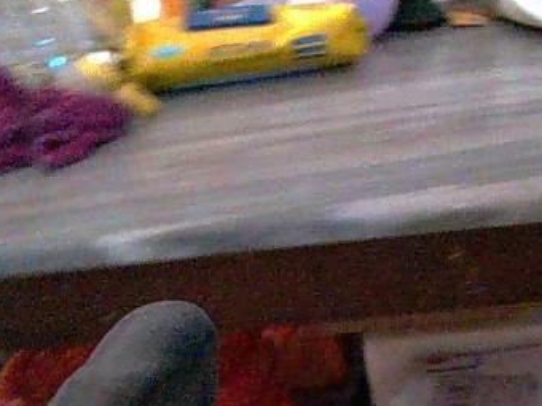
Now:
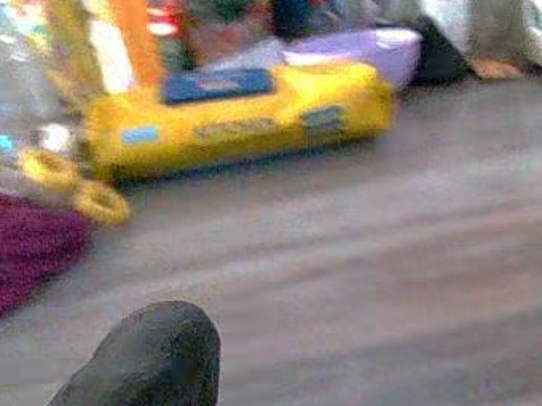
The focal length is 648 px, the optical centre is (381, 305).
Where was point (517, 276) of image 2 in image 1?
[429, 137]
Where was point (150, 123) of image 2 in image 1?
[174, 43]
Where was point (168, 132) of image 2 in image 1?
[187, 50]
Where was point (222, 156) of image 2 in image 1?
[231, 73]
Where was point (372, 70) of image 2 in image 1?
[352, 7]
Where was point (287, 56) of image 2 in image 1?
out of view
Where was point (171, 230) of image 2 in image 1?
[190, 118]
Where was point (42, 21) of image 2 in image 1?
out of view
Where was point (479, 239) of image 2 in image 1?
[410, 119]
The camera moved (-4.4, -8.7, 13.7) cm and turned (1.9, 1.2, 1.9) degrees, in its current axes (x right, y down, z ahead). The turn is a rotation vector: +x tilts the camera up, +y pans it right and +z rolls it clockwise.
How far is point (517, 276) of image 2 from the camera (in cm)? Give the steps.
In image 1: (429, 137)
Lens distortion: small
Corrected for the turn = (429, 137) rotated by (-1.9, -1.2, -1.9) degrees = (410, 159)
Disparity in y = 159 - 276 = -117 px
Pixels from centre = 159 - 305 = -146 px
Depth = (focal length × move down - pixels from centre × move ahead) / disparity = (648 × (-8.7) - (-146) × 13.7) / (-117) = (-5637.6 - (-2000.2)) / (-117) = -3637.4 / (-117) = 31.1 cm
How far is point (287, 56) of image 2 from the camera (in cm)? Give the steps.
In image 1: out of view, so can't triangulate
Depth ≈ 60.8 cm
